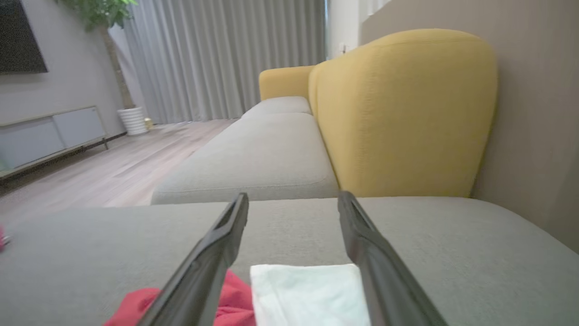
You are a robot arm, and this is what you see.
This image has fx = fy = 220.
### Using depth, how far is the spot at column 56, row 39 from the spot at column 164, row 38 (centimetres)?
The straight-line distance between the spot at column 56, row 39 and the spot at column 164, row 38 is 139 cm.

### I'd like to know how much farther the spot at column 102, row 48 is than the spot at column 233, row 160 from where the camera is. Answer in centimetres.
Along the depth axis, the spot at column 102, row 48 lies beyond the spot at column 233, row 160 by 215 cm.

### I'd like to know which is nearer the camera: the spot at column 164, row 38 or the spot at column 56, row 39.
Between the spot at column 56, row 39 and the spot at column 164, row 38, the nearer to the camera turns out to be the spot at column 56, row 39.

